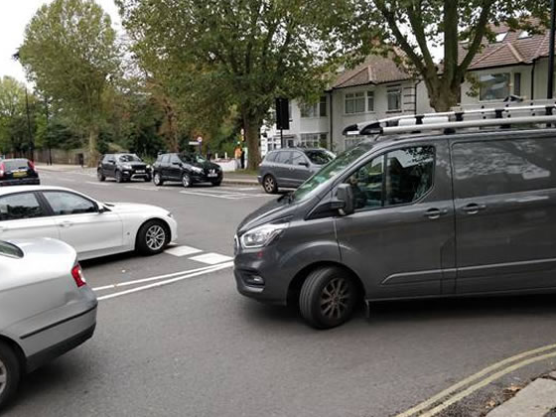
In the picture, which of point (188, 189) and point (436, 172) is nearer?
point (436, 172)

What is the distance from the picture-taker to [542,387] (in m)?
3.65

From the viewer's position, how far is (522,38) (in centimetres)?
3202

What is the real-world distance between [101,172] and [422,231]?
30.8 m

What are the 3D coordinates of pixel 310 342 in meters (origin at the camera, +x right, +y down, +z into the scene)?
(0.31, 1.27, 4.79)

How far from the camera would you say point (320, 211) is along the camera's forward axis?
507 cm

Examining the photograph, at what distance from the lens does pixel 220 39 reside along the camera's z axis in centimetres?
2654

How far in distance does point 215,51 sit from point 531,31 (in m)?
15.6

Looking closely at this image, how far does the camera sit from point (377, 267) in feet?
16.5

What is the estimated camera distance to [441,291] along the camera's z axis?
511 cm

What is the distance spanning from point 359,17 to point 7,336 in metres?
19.6

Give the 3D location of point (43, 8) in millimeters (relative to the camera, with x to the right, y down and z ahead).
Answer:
(-24056, -20493, 51593)

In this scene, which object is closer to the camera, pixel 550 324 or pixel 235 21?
pixel 550 324

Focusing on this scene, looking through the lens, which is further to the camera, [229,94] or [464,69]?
[229,94]

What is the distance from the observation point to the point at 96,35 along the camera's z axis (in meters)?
50.7

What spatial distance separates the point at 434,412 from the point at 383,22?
19508mm

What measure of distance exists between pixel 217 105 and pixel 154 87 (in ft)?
65.4

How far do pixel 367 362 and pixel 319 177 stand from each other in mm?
2181

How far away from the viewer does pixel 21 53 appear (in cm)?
5442

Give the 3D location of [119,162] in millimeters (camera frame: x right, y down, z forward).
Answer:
(-9735, -2837, 30977)

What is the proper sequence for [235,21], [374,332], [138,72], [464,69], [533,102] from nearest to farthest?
[374,332]
[533,102]
[464,69]
[235,21]
[138,72]

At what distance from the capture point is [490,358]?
4265 millimetres

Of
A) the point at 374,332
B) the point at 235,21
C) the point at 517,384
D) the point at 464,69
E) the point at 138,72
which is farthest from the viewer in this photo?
the point at 138,72
